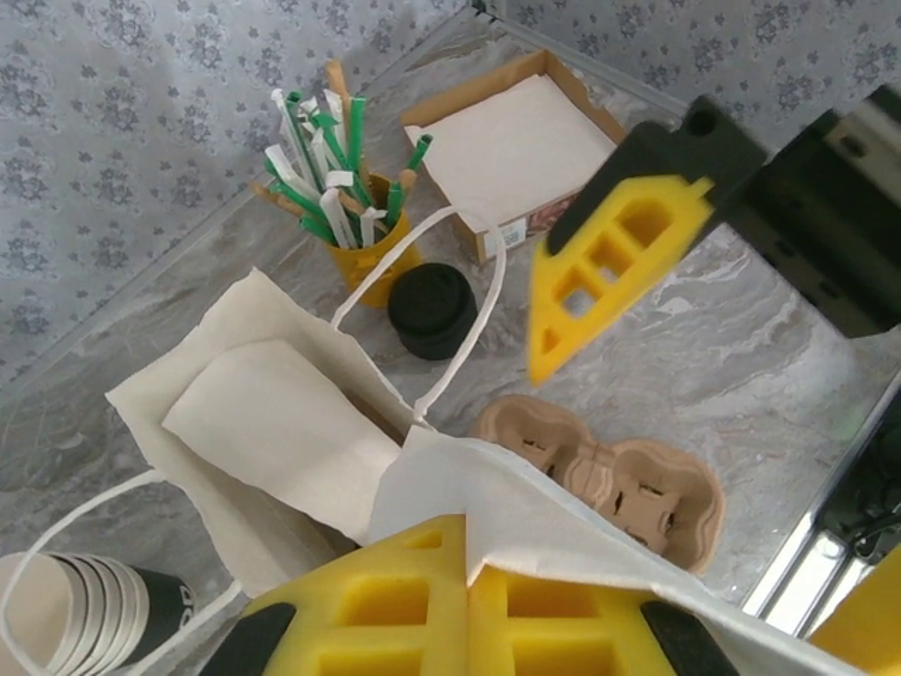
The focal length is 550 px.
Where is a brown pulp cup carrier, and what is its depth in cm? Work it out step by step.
Location: (649, 486)
Opposite edges: (506, 397), (718, 532)
Span in pixels = √((718 - 506)² + (532 - 397)²) = 251 px
Real span ≈ 20.3 cm
Depth = focal length · real span / span in pixels = 550 · 20.3 / 251 = 44.5 cm
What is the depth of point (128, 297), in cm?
67.2
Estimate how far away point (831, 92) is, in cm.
62.5
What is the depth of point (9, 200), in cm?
54.4
